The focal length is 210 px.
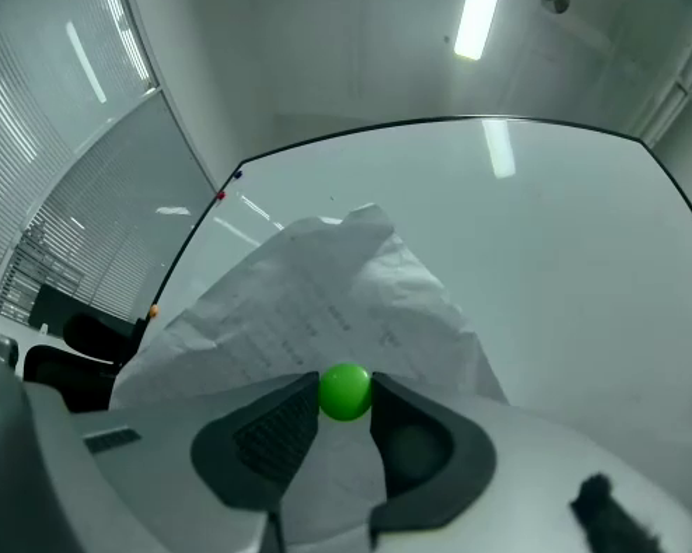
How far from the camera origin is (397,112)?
6.325 feet

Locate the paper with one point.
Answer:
(300,308)

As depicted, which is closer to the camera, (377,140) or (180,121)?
(377,140)

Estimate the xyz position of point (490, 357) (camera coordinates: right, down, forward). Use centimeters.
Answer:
(13.7, 7.8, 17.2)

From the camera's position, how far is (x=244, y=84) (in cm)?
163.0

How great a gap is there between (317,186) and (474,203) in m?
0.276

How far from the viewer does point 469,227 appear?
0.243m

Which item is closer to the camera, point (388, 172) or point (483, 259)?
point (483, 259)

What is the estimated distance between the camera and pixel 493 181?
0.265m

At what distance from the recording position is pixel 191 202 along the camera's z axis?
5.076 feet

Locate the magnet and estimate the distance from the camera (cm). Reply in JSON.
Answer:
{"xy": [345, 392], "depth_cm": 10.3}

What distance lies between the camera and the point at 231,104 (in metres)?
1.598

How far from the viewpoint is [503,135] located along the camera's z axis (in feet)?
1.012

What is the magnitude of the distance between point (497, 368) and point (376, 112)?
2.646 meters

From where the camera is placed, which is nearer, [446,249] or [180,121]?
[446,249]

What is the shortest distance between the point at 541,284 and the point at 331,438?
0.891 feet

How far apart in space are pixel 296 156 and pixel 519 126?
0.524 m

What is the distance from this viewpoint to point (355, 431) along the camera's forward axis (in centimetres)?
17.9

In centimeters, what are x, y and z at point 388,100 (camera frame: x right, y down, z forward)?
(45.5, -185.7, 181.4)
